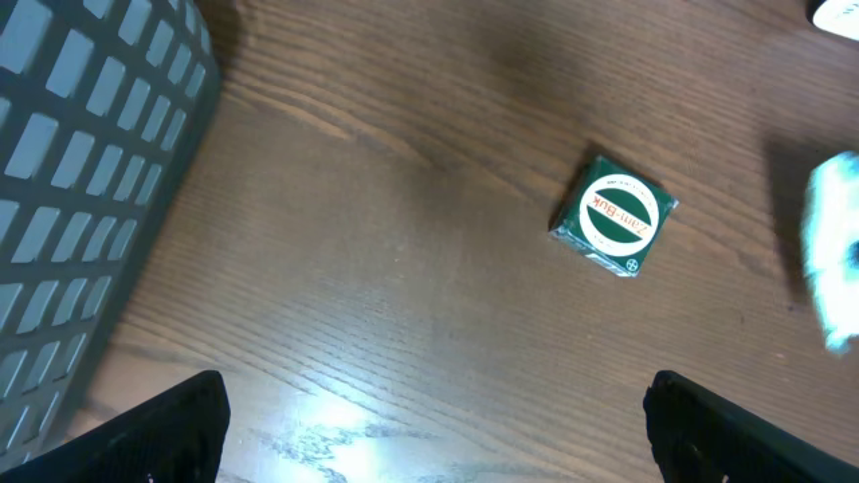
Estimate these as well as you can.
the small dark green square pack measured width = 63 millimeters
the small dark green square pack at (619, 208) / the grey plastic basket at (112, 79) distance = 298 millimeters
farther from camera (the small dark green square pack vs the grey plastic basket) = the small dark green square pack
